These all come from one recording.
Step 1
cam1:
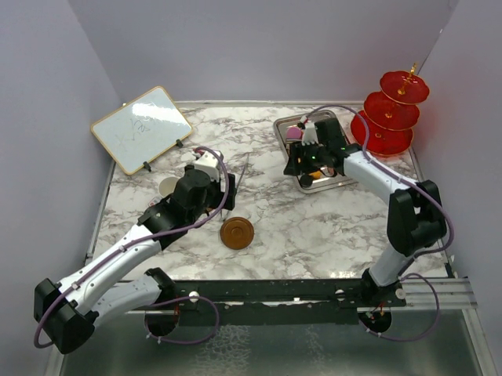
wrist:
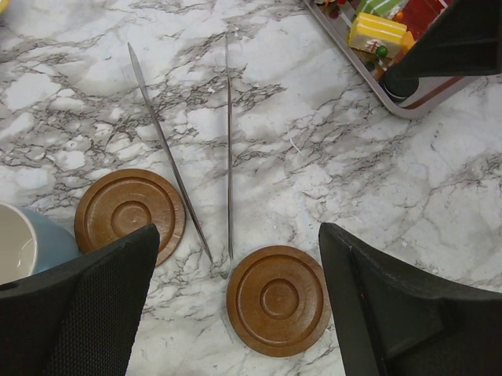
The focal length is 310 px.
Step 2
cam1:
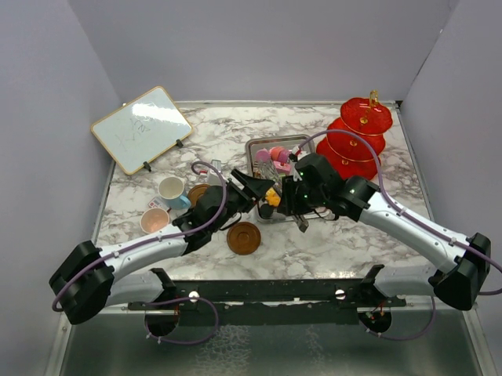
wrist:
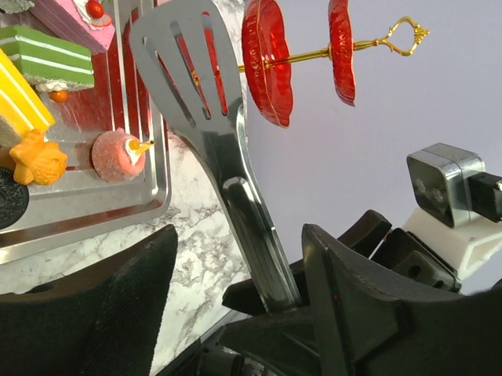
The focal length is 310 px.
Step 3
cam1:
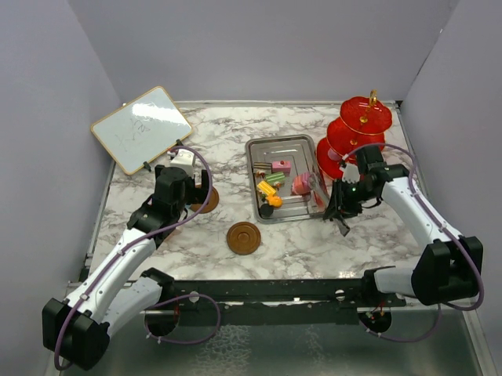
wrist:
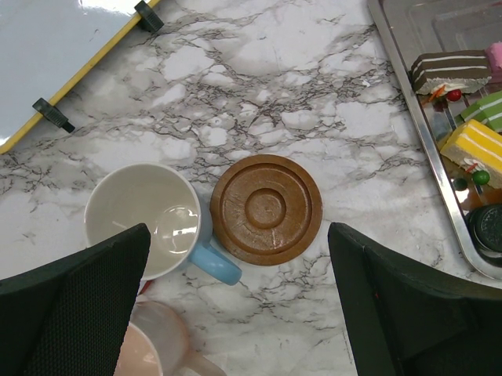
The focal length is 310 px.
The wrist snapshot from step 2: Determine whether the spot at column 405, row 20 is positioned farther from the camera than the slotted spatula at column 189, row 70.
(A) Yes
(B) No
(A)
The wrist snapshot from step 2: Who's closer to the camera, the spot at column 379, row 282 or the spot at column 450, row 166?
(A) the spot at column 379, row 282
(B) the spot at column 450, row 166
(A)
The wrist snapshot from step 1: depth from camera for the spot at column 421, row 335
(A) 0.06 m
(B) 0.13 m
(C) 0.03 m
(A)
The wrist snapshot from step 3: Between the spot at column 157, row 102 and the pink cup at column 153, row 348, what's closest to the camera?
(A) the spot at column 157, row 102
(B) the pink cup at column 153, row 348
(B)
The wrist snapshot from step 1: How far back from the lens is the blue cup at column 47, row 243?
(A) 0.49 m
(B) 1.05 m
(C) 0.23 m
(C)
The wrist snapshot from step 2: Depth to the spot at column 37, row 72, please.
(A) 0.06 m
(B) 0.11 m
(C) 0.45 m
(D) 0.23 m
(D)
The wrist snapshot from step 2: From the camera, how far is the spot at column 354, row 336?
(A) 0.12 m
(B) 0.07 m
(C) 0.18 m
(B)
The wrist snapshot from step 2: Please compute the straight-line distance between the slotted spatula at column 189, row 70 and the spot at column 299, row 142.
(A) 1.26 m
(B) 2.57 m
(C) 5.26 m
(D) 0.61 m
(D)
